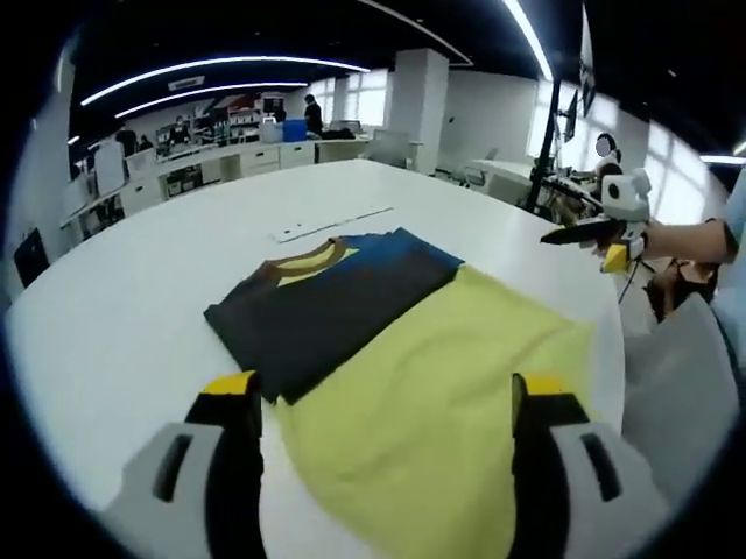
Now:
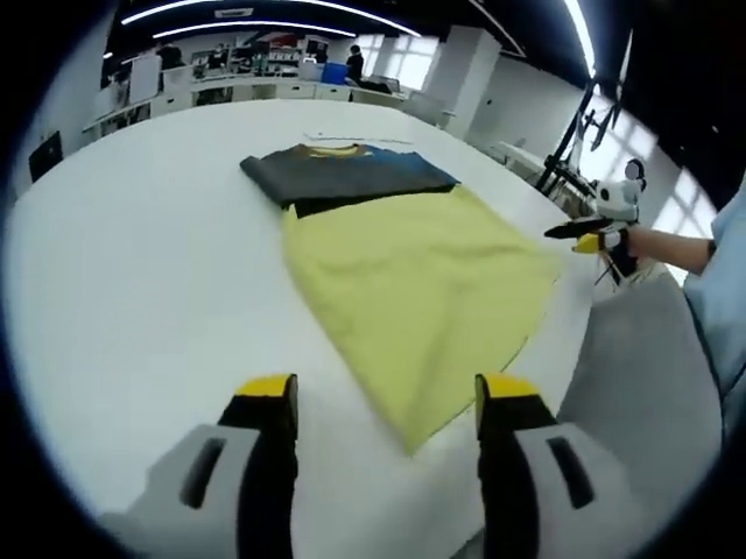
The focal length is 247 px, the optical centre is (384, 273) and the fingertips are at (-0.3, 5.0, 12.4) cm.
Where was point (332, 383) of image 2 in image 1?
out of view
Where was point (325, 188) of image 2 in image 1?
[315, 346]
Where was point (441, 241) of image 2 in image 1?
[465, 377]
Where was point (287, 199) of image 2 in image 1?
[273, 391]
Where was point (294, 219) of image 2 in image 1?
[286, 409]
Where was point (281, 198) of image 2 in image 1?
[266, 391]
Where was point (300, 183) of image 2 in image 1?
[283, 350]
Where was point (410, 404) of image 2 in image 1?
out of view
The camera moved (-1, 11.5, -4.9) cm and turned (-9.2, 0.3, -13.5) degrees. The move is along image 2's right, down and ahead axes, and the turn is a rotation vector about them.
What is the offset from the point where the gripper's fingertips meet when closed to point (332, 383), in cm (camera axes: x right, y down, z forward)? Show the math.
Same point in image 1: out of view, so can't triangulate
Estimated depth: about 13.8 cm
Right of the camera: about -3.1 cm
Down from the camera: about 6.8 cm
From the fingertips = (right, down, depth) - fingertips = (-3.1, 6.8, 13.8) - (-0.3, 5.0, 12.4) = (-2.8, 1.8, 1.4) cm
If I closed now, would that point be between the fingertips? maybe
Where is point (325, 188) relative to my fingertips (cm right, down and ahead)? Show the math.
Same point in image 1: (315, 346)
Lens distortion: too large to triangulate
Estimated depth: about 26.6 cm
Right of the camera: about -6.7 cm
Down from the camera: about -9.8 cm
From the fingertips = (right, down, depth) - fingertips = (-6.7, -9.8, 26.6) - (-0.3, 5.0, 12.4) = (-6.4, -14.8, 14.2) cm
If I closed now, would that point be between the fingertips? no
